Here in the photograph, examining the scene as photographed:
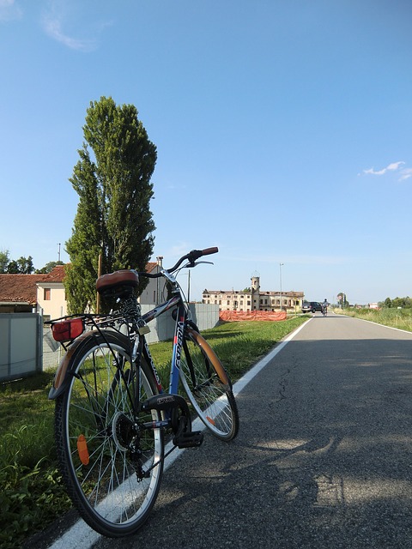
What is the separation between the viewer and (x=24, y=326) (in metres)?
13.5

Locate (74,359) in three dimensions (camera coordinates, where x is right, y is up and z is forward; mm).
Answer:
(-630, -408, 2072)

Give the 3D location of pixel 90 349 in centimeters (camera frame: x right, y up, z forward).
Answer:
(-59, -38, 221)

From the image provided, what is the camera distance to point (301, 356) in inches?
394

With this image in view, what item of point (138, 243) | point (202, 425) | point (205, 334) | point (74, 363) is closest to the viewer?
point (74, 363)

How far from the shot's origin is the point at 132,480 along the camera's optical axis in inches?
96.0

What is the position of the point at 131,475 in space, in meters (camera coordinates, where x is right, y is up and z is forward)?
(-0.42, -1.15, 2.48)

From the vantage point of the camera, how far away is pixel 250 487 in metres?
2.67

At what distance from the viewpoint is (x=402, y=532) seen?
6.98ft

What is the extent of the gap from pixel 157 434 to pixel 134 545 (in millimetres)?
633

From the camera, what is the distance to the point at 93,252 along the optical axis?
20266 millimetres

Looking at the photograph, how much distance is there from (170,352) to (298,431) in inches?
458

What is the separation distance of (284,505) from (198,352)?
139 centimetres

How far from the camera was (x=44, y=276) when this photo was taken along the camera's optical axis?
52062mm

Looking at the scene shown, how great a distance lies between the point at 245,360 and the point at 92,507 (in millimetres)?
7124

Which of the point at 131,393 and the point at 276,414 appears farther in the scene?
the point at 276,414

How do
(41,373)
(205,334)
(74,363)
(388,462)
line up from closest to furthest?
1. (74,363)
2. (388,462)
3. (41,373)
4. (205,334)

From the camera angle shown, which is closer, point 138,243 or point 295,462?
point 295,462

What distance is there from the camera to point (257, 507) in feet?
7.88

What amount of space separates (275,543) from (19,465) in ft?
5.79

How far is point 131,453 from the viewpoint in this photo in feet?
7.80

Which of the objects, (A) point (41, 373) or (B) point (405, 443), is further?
(A) point (41, 373)

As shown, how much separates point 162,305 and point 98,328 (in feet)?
3.21
